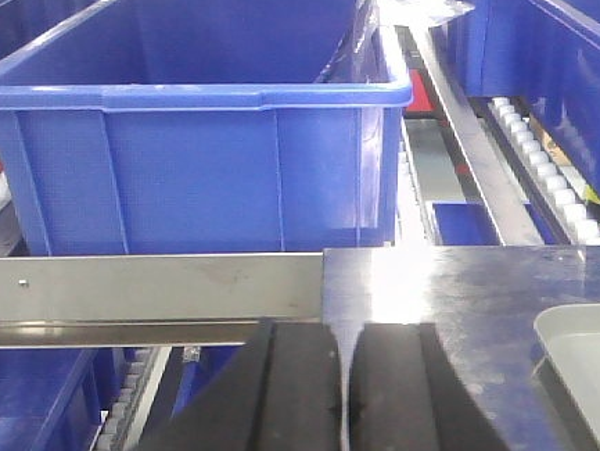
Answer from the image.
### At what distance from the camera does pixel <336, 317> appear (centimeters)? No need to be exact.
About 46 cm.

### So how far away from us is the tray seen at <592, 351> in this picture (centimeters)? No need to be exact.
Maybe 40 cm.

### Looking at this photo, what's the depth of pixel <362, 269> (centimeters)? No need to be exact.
Roughly 53 cm.

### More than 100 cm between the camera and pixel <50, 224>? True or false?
false

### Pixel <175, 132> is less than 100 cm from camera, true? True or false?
true

